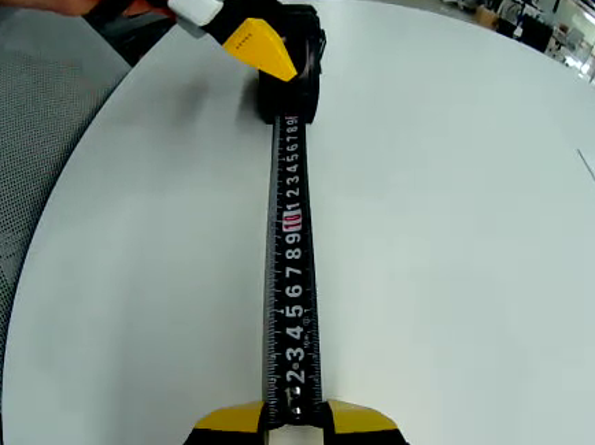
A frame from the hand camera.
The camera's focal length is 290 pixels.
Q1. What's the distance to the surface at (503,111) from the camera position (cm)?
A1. about 24.9 centimeters

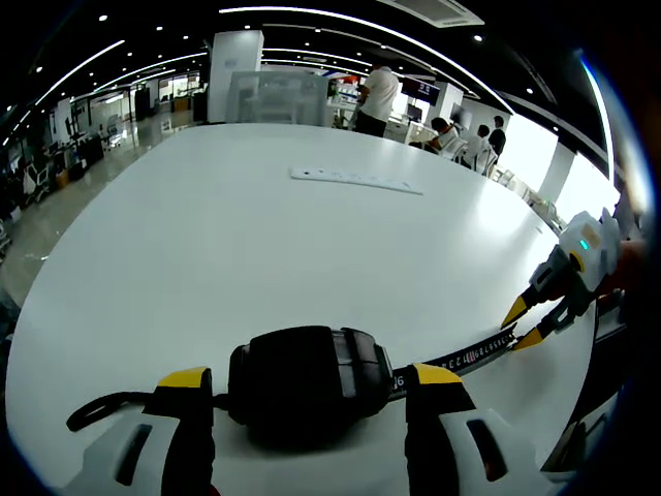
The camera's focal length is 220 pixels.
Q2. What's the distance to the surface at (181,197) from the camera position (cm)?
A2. about 27.7 centimeters

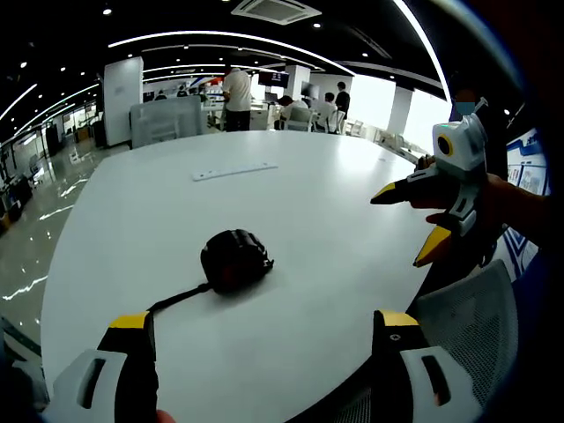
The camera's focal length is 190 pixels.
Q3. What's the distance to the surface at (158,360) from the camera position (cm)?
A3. about 15.4 centimeters

